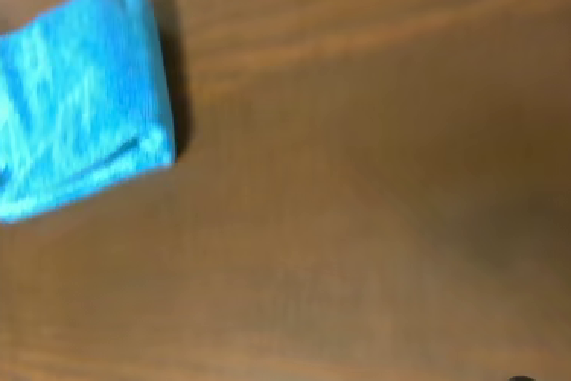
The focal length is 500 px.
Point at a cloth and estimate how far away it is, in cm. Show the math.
Position in the image: (66, 98)
Opposite edges: (39, 16), (96, 189)
Apparent span = √((96 - 39)² + (189 - 16)²) = 182 px
True span ≈ 12.3 cm
Depth = focal length · true span / apparent span = 500 · 12.3 / 182 = 33.8 cm
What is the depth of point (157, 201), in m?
0.313
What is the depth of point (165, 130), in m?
0.296
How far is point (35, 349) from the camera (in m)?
0.326
